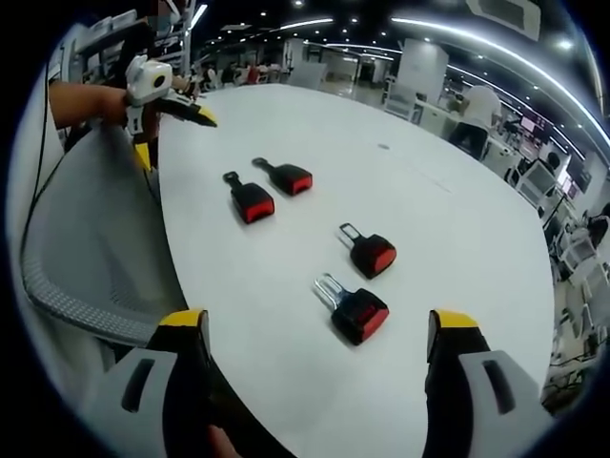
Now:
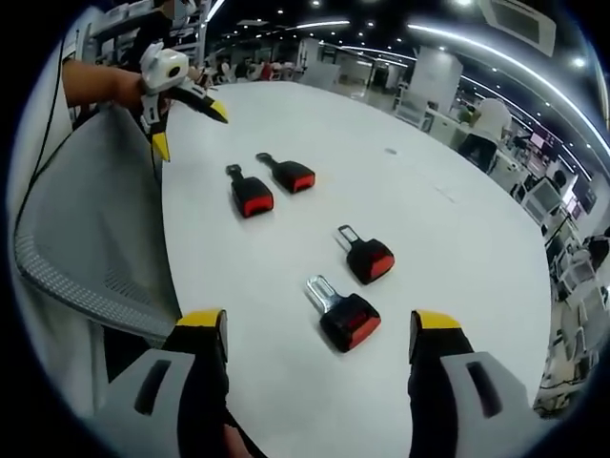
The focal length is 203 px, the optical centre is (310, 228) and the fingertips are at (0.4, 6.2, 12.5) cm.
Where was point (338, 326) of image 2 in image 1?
[350, 321]
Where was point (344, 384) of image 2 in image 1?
[359, 375]
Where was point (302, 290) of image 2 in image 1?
[311, 289]
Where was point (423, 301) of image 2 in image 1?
[427, 291]
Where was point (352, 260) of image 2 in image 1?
[355, 256]
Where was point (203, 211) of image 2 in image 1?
[205, 220]
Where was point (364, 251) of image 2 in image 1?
[367, 247]
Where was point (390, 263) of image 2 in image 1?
[392, 256]
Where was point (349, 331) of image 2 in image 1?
[360, 324]
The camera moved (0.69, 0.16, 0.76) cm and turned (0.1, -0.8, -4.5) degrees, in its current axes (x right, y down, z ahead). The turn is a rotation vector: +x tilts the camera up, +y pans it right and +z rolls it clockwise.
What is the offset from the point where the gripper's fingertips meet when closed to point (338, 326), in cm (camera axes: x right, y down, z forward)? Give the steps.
In image 1: (350, 321)
Lens distortion: small
Without the rotation = (350, 321) rotated by (-0.1, 0.8, 4.5) degrees = (346, 325)
Disparity in x = 346 - 338 = 8 px, too small to triangulate
Depth by eye ≈ 18.2 cm
Right of the camera ≈ 2.8 cm
Down from the camera ≈ 9.7 cm
From the fingertips = (right, down, depth) - fingertips = (2.8, 9.7, 18.2) - (0.4, 6.2, 12.5) = (2.4, 3.5, 5.7) cm
Between the fingers? no
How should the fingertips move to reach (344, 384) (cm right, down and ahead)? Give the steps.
In image 1: (359, 375)
Lens distortion: too large to triangulate
Depth by eye ≈ 16.0 cm
Right of the camera ≈ 3.5 cm
Down from the camera ≈ 15.9 cm
From the fingertips = (right, down, depth) - fingertips = (3.5, 15.9, 16.0) - (0.4, 6.2, 12.5) = (3.1, 9.7, 3.5) cm
Between the fingers? no
